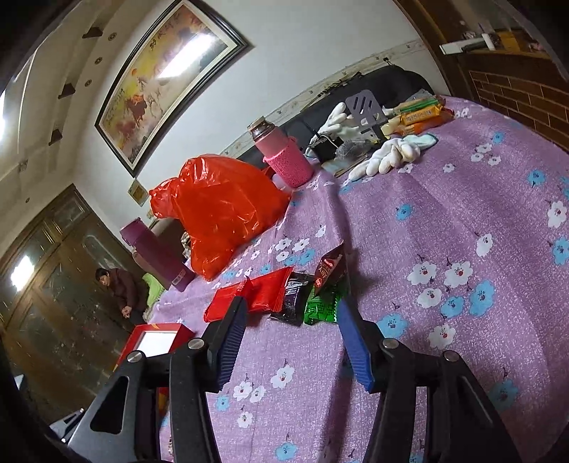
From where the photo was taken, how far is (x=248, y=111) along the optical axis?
1.496 m

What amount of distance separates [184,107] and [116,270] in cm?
192.8

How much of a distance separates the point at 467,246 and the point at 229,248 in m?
0.391

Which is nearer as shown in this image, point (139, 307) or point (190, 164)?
point (190, 164)

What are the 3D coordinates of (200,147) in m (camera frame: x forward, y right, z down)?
(1.739, -0.817, -0.886)

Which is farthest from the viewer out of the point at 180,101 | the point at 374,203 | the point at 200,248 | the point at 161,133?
the point at 161,133

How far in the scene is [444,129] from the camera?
257 millimetres

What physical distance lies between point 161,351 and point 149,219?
2.672 m

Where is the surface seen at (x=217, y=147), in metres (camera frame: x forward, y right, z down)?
(1.727, -0.644, -0.862)

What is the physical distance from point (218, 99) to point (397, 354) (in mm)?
1944

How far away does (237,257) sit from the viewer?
42.5 centimetres

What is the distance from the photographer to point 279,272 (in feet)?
0.862

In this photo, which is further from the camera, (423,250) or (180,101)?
(180,101)

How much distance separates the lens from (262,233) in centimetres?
41.8

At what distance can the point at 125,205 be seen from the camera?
230.6cm

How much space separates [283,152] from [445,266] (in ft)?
1.298

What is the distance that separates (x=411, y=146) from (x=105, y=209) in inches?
144.98

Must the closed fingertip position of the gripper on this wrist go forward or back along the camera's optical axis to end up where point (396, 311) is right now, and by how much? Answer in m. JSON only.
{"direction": "forward", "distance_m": 0.025}

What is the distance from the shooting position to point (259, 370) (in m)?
0.192

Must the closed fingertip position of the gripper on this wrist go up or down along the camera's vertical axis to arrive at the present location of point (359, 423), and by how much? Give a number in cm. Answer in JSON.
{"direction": "down", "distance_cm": 8.2}

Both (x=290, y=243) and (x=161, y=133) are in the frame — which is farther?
(x=161, y=133)

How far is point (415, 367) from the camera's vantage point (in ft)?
0.206

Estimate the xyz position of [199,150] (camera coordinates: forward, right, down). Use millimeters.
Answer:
(1755, -836, -869)

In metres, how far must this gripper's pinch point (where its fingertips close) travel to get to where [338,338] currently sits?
0.071

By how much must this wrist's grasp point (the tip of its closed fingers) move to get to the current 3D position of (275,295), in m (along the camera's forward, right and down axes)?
(0.111, -0.018, 0.020)

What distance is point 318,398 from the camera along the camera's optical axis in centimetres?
13.8

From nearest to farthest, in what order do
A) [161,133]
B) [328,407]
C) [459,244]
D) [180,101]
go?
[328,407] → [459,244] → [180,101] → [161,133]
